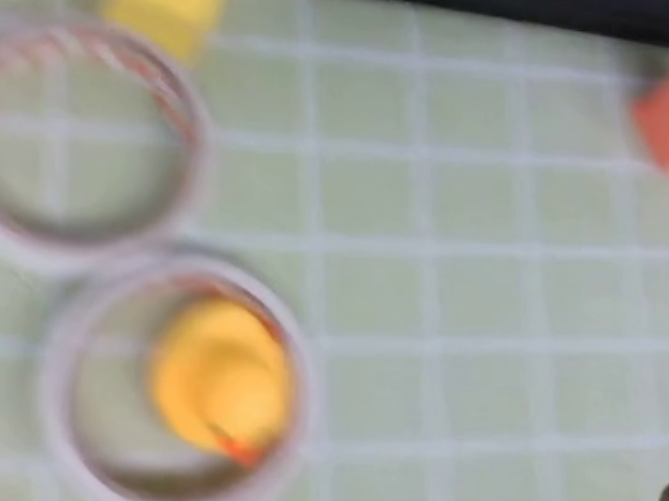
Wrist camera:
What's the depth to point column 596, row 490? I need it in mm. Number only.
442
How far does the camera sit from point column 21, row 122? I need it in mm. Number only.
394
How far back from the lens is point column 455, row 322? I need it in mm. Number only.
438
Please tell me the depth of point column 455, row 376 as seen from the camera. I need it in mm. Number only.
432
